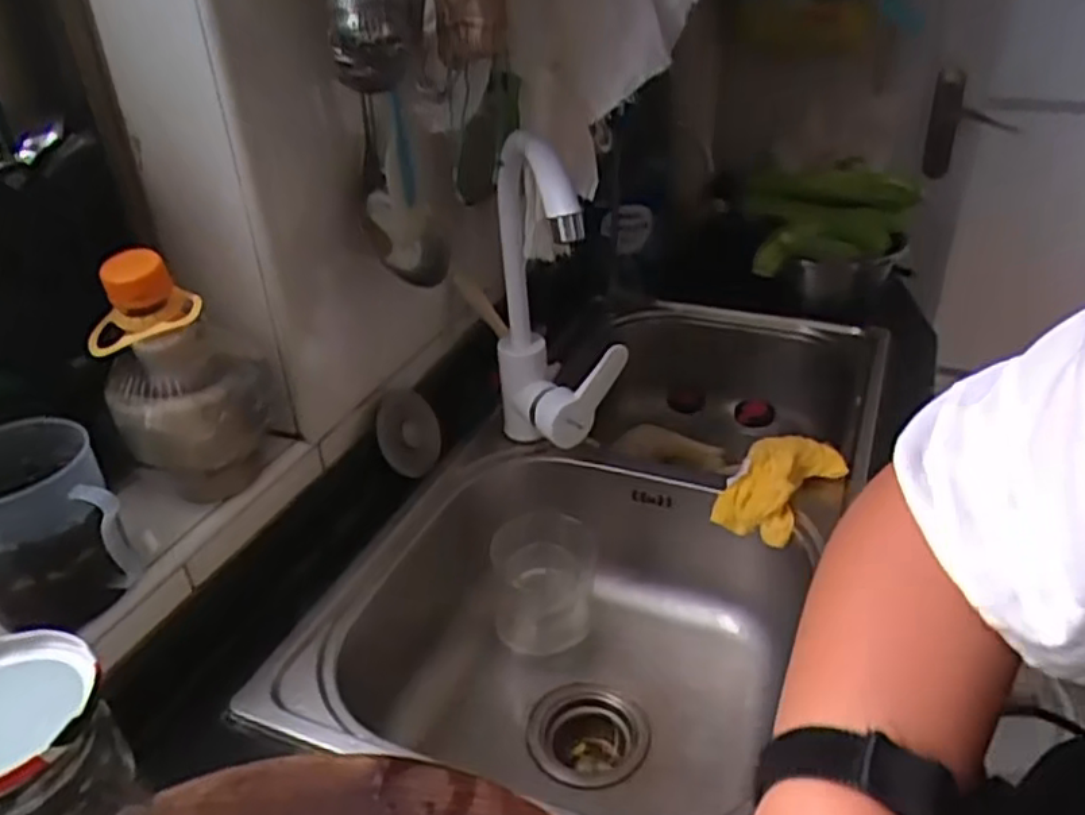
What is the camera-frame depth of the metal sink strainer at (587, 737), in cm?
79.9
